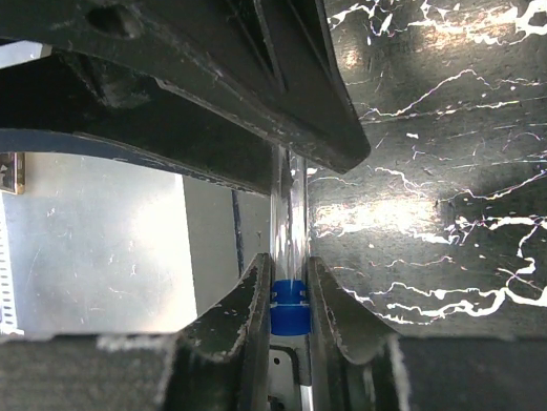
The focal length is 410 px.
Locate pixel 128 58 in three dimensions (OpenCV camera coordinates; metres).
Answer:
(-0.031, -0.031, 0.089)

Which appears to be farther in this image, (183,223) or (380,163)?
(183,223)

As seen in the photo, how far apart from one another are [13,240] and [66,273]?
12.4 cm

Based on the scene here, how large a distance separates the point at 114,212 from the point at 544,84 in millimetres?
411

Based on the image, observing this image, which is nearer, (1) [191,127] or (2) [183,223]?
(1) [191,127]

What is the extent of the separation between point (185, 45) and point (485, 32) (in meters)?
0.25

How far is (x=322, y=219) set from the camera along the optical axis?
33.0cm

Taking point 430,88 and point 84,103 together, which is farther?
point 430,88

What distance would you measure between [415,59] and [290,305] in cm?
23.0

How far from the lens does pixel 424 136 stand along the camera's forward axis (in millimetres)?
284

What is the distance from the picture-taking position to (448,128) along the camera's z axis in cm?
27.5

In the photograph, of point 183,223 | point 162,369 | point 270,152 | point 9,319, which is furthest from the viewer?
point 9,319

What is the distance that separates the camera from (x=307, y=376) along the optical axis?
0.35 meters

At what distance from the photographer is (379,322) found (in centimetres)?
8.5

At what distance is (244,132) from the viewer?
149mm

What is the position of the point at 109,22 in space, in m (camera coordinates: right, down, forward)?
(-0.031, -0.035, 0.080)

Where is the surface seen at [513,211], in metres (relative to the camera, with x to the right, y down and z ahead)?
(0.156, 0.004, 0.257)

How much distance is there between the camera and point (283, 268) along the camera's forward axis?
0.420ft

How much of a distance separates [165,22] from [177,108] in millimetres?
53

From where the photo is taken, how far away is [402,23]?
286mm

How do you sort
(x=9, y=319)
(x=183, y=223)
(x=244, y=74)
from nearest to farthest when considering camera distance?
(x=244, y=74), (x=183, y=223), (x=9, y=319)

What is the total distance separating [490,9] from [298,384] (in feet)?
1.04

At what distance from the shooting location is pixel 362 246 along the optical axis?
1.027 feet
